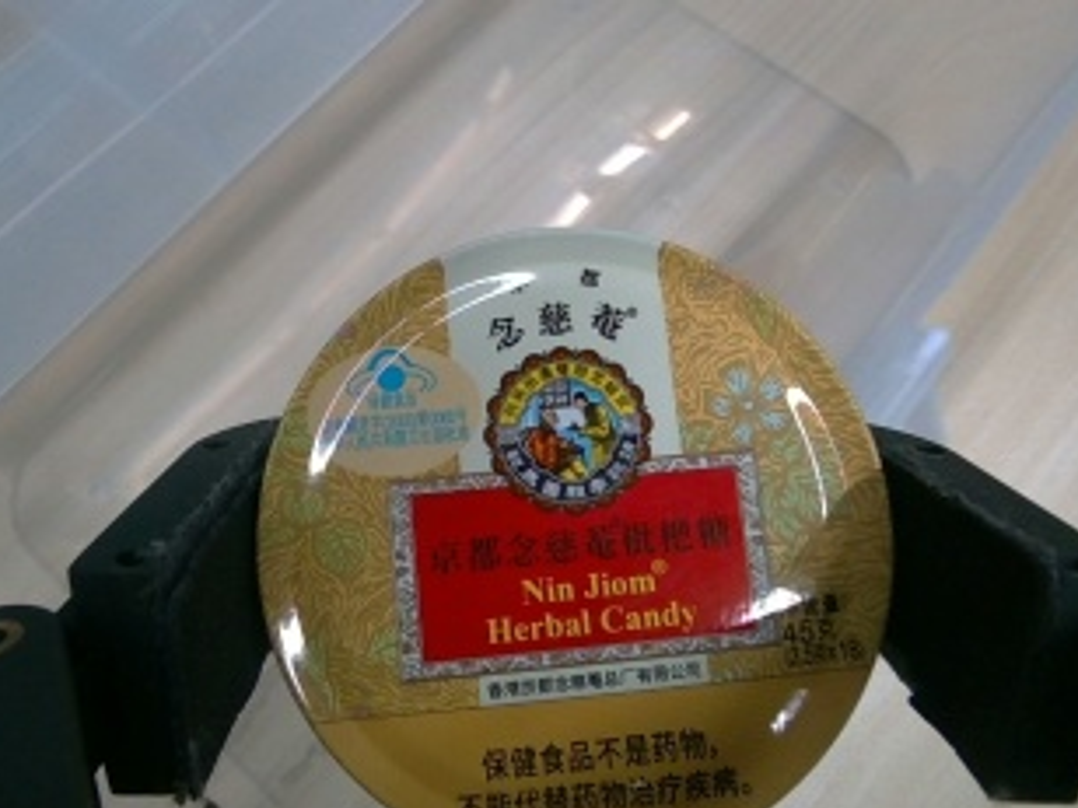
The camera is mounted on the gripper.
What width must the gripper clear to close on the red label at (540,582), in cm?
-> 1.4 centimeters
how far apart the red label at (540,582) and the round tin at (572,547)
In cm, please.
-> 0.5 centimeters
Roughly how long would you say the red label at (540,582) is?
A. 3.4 centimeters
B. 7.4 centimeters
-> A
